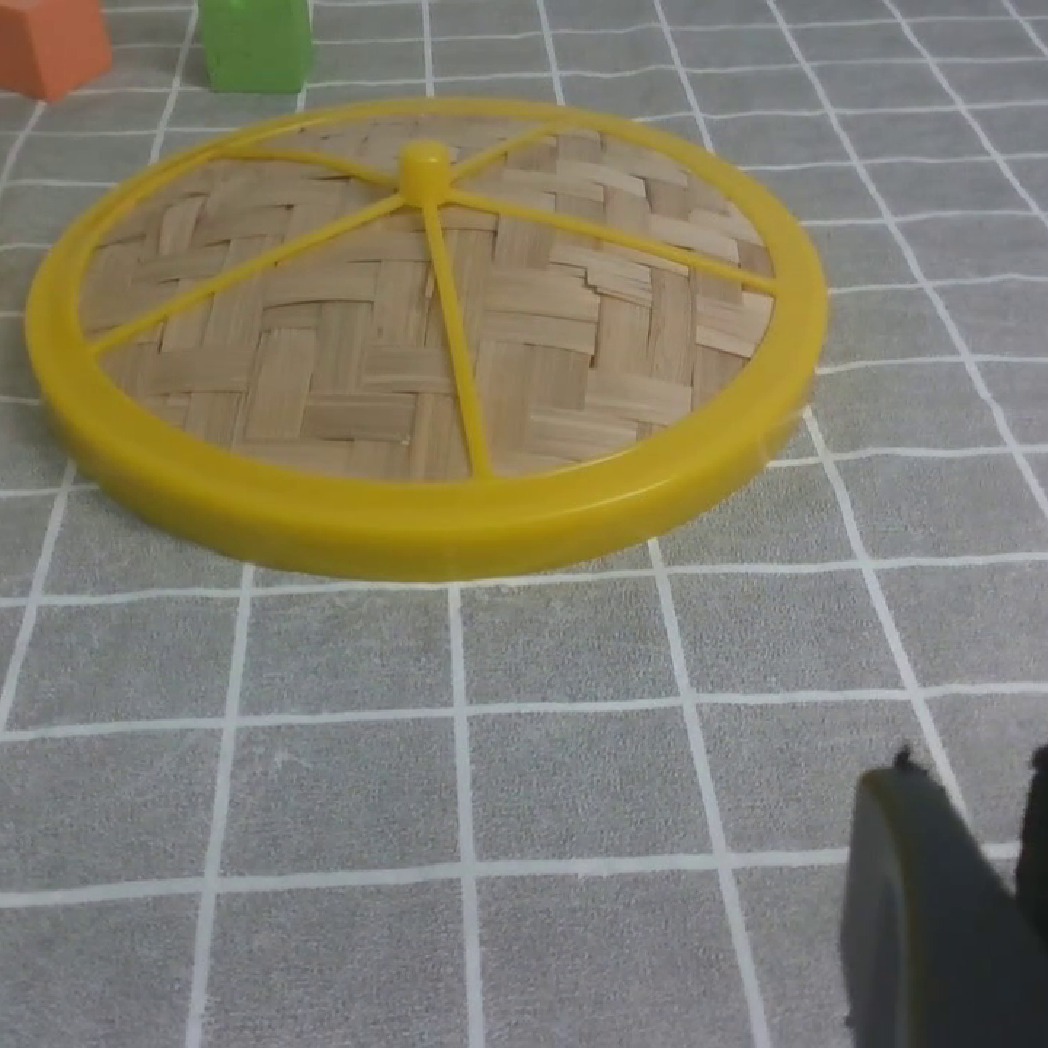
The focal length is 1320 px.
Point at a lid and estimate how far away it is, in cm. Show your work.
Location: (422, 335)
Edges: (26, 340), (824, 340)
Size in pixels = 824 - 26 = 798 px
Real size ≈ 21.4 cm
Distance from the camera = focal length · real size / size in pixels = 1320 · 21.4 / 798 = 35.4 cm
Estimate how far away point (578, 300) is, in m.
0.345
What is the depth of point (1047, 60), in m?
0.513
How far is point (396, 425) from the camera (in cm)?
31.9
